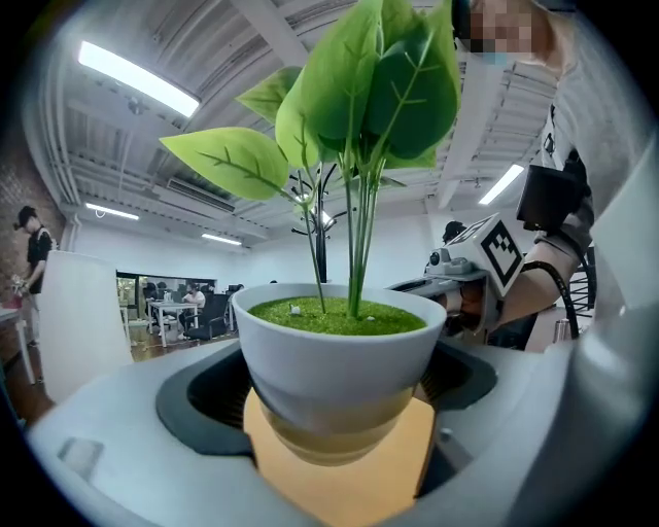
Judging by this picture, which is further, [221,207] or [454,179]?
[221,207]

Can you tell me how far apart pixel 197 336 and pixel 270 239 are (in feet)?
12.428

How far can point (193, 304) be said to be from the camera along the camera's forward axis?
2432 mm

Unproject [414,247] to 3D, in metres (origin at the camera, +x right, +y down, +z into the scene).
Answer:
(1.902, -0.332, 3.557)

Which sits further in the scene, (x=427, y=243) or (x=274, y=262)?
(x=274, y=262)

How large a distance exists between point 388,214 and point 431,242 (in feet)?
4.182

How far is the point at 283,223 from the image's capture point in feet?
15.448

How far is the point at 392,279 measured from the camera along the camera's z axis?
3.673 m

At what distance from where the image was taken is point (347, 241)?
13.510ft

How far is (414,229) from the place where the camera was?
3.585 metres

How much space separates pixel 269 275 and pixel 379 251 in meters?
3.443

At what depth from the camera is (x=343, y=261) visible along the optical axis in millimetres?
4109

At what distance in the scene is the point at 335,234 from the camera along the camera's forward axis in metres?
4.236

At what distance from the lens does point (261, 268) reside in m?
4.937

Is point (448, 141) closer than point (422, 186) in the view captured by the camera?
Yes

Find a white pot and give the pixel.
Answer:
[339,354]

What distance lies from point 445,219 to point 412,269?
1.430 meters

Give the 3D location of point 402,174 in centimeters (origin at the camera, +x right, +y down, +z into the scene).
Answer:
(126.8, -166.6, 264.9)
